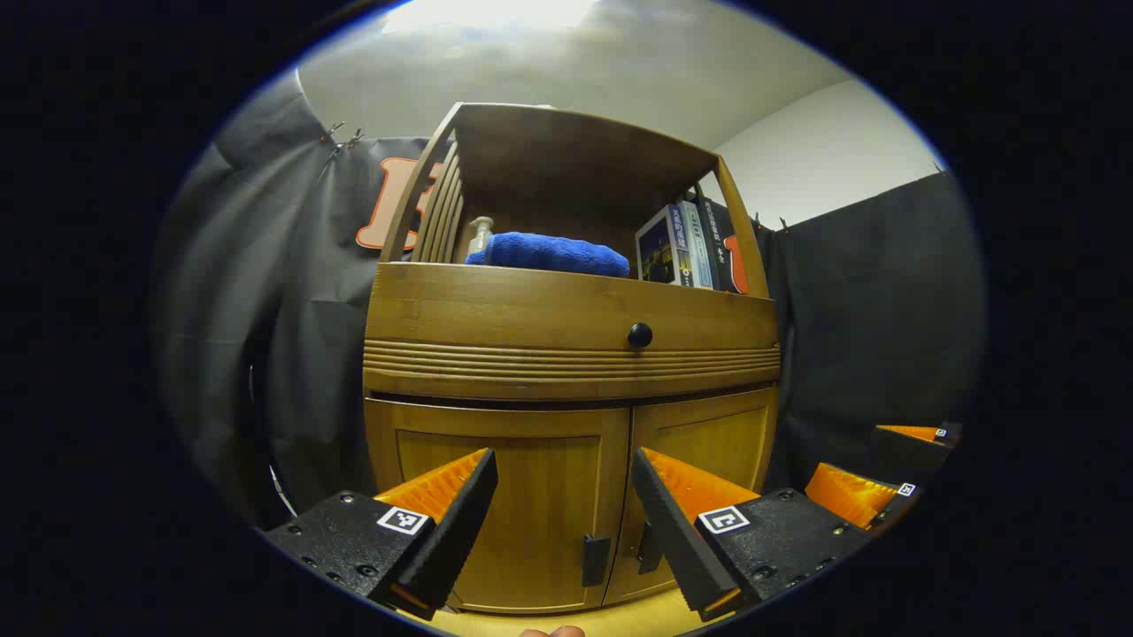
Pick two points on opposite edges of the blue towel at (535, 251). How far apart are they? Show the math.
True size ≈ 16.2 cm
Opposite edges: (485, 247), (627, 259)
Size in pixels = √((627 - 485)² + (259 - 247)²) = 143 px
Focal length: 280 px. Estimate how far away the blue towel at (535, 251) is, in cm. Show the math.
Depth = focal length × true size / size in pixels = 280 × 16.2 / 143 = 31.7 cm
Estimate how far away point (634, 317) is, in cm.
27.6
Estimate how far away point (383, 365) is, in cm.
20.9
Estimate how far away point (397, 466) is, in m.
0.20
